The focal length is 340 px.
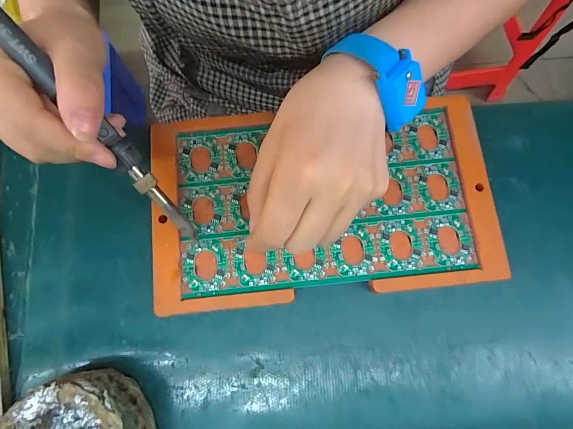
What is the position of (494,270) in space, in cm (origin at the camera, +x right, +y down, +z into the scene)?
(14.0, 3.8, 23.0)

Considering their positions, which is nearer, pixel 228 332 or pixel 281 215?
pixel 281 215

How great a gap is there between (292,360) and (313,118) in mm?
161

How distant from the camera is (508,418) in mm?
228

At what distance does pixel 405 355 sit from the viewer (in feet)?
0.769

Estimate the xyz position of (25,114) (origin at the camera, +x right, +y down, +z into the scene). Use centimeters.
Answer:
(-12.6, -4.8, 16.5)

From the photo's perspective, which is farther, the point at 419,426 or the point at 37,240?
the point at 37,240

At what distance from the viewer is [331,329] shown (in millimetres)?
239

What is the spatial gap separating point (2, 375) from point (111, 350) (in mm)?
68

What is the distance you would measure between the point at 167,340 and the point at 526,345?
0.807 feet

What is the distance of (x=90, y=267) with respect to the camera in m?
0.245

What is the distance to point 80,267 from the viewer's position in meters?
0.245

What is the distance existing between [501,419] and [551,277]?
4.09 inches

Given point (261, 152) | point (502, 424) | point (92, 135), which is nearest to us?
point (92, 135)

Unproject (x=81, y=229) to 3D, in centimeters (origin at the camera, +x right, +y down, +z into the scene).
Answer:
(-15.1, 1.1, 25.1)

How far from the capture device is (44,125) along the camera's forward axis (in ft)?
0.547

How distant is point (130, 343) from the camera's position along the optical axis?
0.235m

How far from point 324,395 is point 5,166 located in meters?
0.290

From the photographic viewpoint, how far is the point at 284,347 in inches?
9.31

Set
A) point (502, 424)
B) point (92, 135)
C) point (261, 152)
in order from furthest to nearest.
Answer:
point (502, 424)
point (261, 152)
point (92, 135)

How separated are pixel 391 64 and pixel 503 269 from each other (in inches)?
6.09

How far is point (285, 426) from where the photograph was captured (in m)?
0.225

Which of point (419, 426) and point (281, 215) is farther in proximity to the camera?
point (419, 426)
